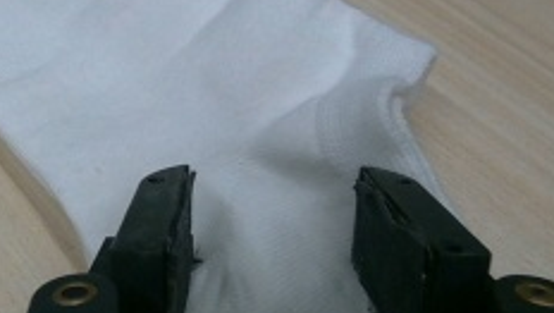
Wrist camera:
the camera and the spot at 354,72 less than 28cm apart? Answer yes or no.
Yes.
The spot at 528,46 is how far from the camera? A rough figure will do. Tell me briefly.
The camera sees the spot at 528,46 at a depth of 15cm.
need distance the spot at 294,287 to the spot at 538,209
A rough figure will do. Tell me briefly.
The actual distance between the spot at 294,287 and the spot at 538,209 is close to 7cm.
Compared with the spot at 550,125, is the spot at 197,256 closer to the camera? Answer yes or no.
Yes.
